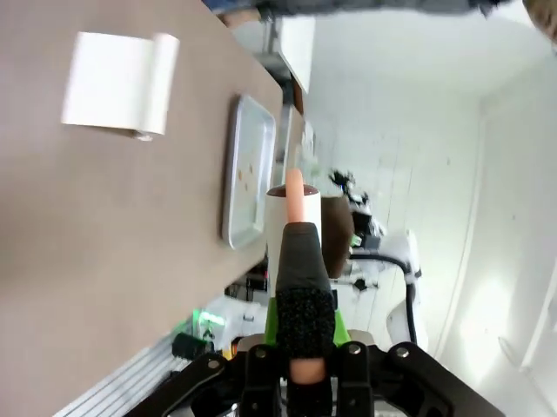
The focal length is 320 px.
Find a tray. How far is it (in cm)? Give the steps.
Location: (254, 125)
Edges: (240, 246), (257, 102)
Apparent size = sqrt((257 - 240)**2 + (246 - 102)**2) = 145 px
Real size ~ 37.0 cm
Distance = focal length * real size / apparent size = 320 * 37.0 / 145 = 81.7 cm
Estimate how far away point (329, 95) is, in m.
3.613
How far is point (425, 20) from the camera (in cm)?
208.4
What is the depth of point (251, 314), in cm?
94.5
